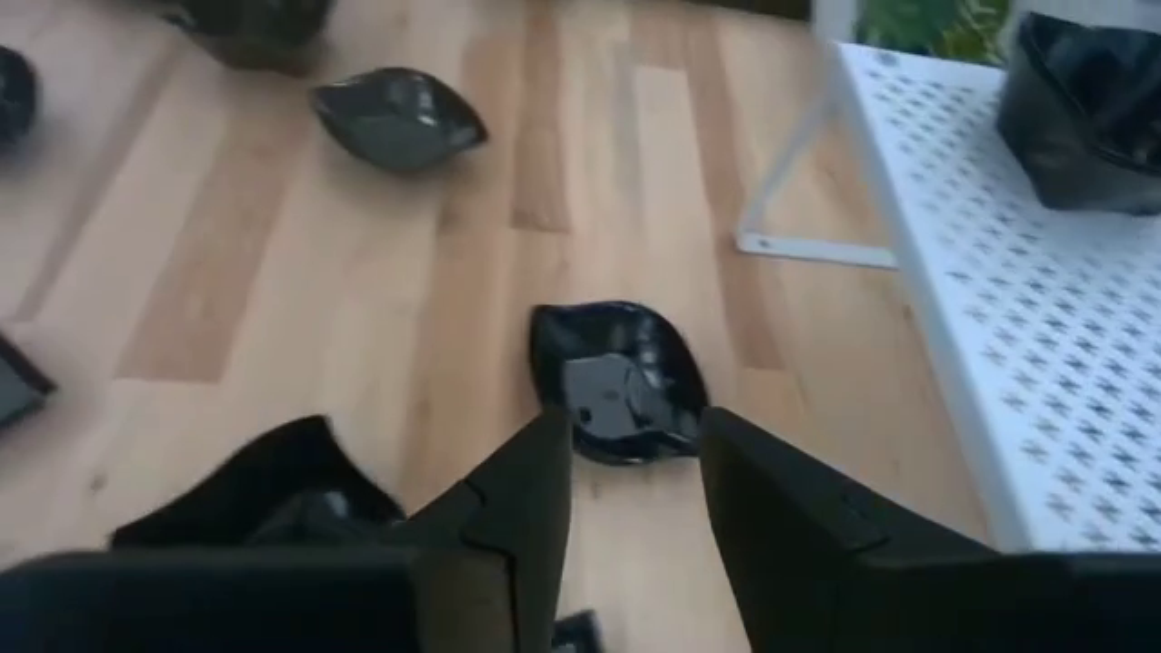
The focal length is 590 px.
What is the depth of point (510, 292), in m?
0.34
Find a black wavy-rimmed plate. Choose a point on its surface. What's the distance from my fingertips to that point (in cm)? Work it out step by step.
Where the fingertips would meet: at (637, 429), depth ≈ 10.9 cm
Black wavy-rimmed plate: at (401, 120), depth ≈ 36.5 cm
Ahead = object depth - fingertip depth = 36.5 - 10.9 = 25.6 cm
Right of the fingertips ≈ -12.1 cm
Down from the fingertips ≈ -14.7 cm
Distance = √(ahead² + right² + down²) = √(25.6² + (-12.1)² + (-14.7)²) = 31.9 cm
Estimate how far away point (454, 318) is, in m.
0.32
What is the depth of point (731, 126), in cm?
45.0
